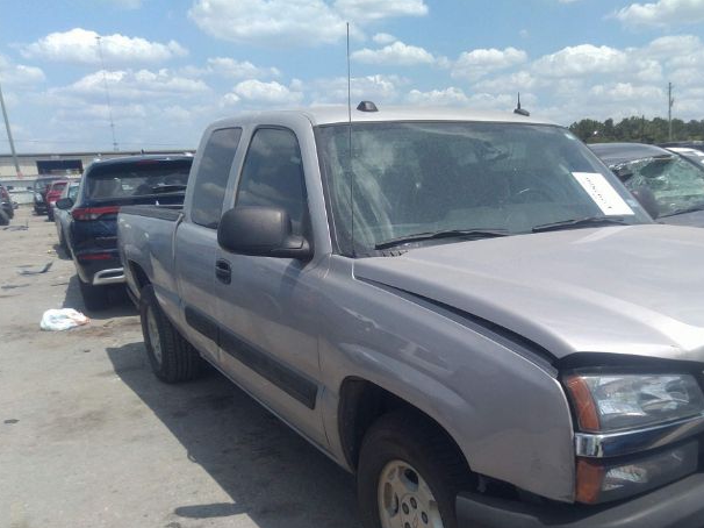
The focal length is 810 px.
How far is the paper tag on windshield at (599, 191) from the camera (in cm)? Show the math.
Opposite edges: (571, 173), (634, 213)
Real span ≈ 37.8 cm
Span in the image = √((634 - 571)² + (213 - 173)²) = 75 px
Distance = focal length × real span / span in the image = 810 × 37.8 / 75 = 408.2 cm
